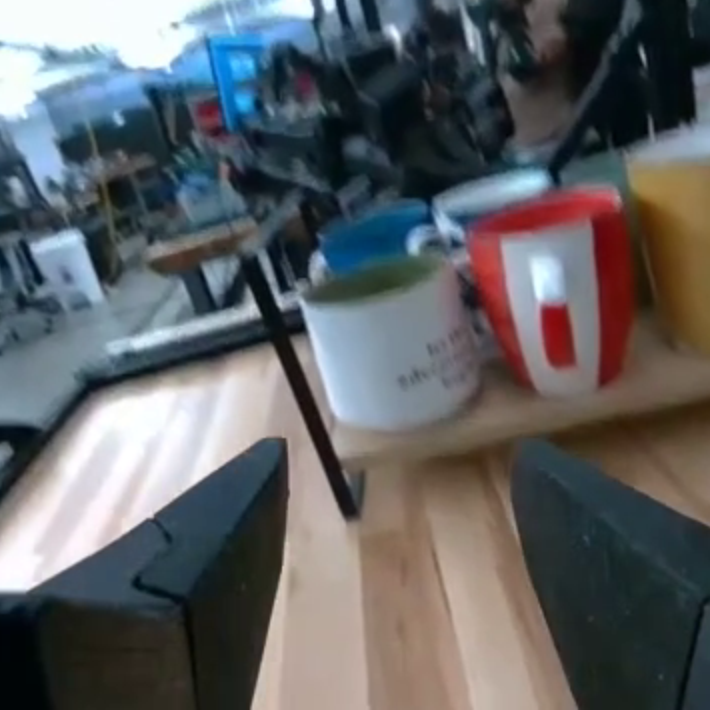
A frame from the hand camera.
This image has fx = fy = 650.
Operator: Suppose the white mug at <389, 323> slid a tiny bit right within the picture. Would its on-screen distance from the red mug at <553, 269> grow? Format: JSON
Robot: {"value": "no"}
Operator: If the white mug at <389, 323> were moved slightly leftward in the frame, would it get farther from the red mug at <553, 269> in the image? Format: JSON
Robot: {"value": "yes"}
